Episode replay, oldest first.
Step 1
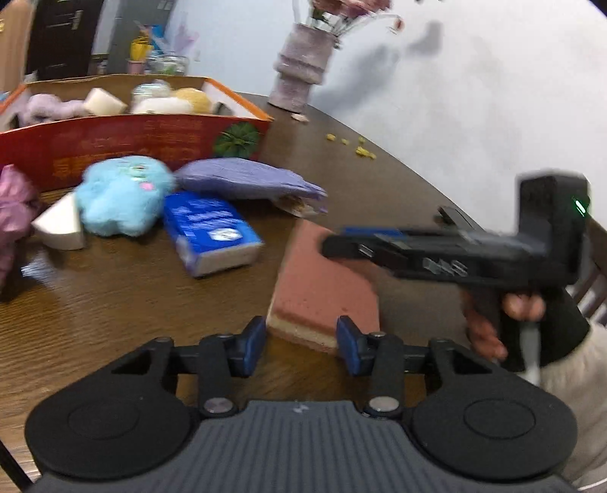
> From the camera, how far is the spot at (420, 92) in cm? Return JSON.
{"result_cm": 61.5}
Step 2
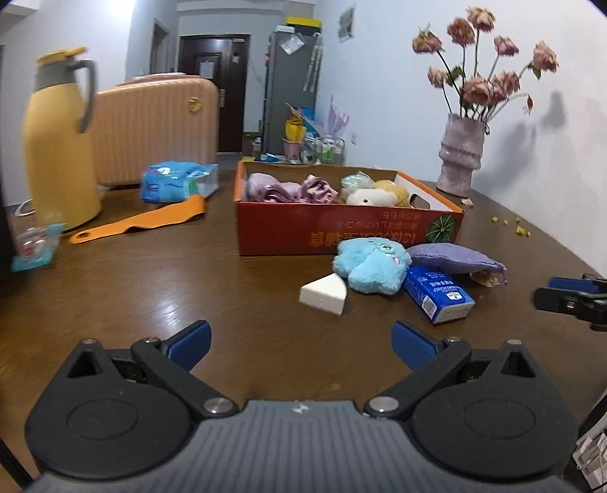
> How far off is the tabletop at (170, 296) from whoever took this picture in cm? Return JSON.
{"result_cm": 26.7}
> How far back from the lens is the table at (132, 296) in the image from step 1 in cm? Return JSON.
{"result_cm": 15.8}
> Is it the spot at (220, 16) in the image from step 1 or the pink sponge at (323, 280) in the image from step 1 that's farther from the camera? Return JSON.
{"result": "spot at (220, 16) in the image from step 1"}
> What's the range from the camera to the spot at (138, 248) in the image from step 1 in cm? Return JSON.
{"result_cm": 18.8}
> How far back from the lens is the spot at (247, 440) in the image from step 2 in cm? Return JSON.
{"result_cm": 4.7}
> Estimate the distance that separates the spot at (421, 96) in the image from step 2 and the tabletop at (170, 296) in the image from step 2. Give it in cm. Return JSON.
{"result_cm": 140.6}
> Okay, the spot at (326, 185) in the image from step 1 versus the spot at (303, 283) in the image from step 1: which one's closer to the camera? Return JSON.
{"result": "spot at (303, 283) in the image from step 1"}
